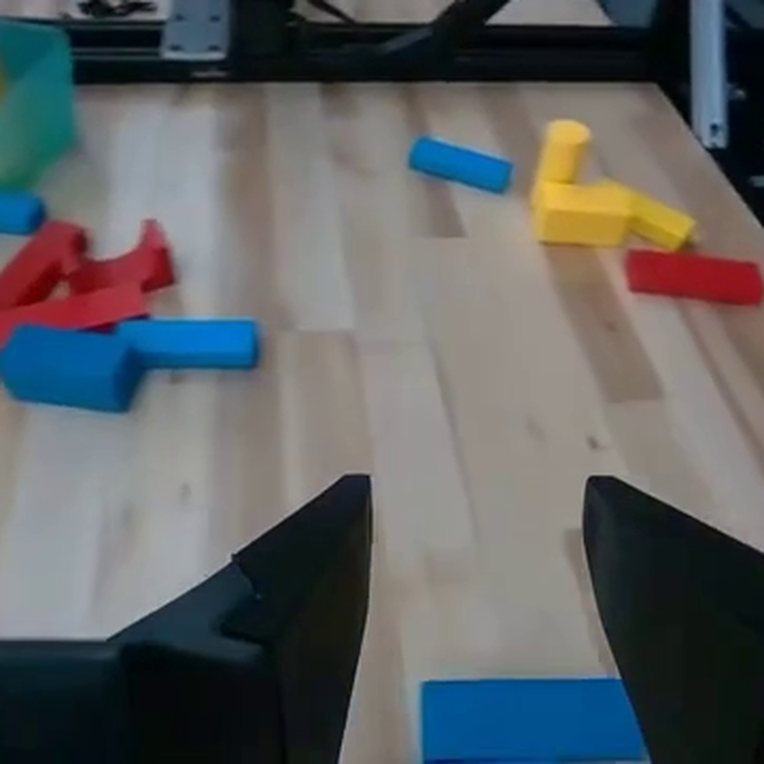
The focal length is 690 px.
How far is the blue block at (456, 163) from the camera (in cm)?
51.4
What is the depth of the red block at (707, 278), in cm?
46.0
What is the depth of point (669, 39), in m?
0.613
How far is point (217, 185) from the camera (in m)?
0.490
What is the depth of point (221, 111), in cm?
55.0
